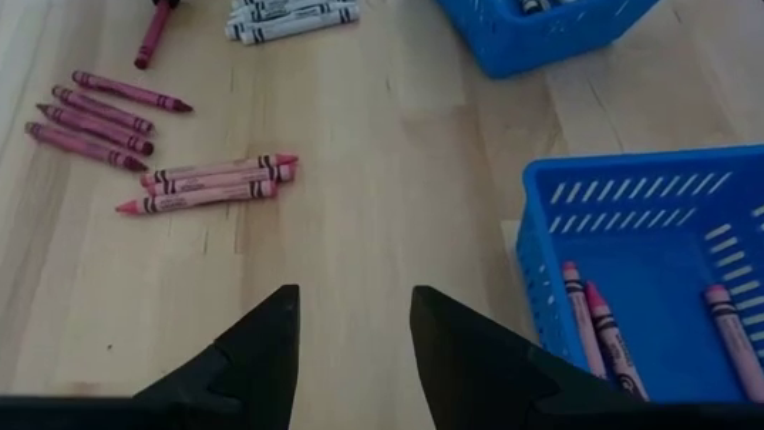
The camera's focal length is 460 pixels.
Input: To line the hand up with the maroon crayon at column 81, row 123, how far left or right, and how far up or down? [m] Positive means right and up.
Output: [-0.159, 0.020]
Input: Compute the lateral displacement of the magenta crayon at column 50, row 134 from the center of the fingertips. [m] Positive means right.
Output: -0.180
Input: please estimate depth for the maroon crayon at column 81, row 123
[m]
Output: 0.289
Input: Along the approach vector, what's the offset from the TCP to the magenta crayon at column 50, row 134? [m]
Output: 0.196
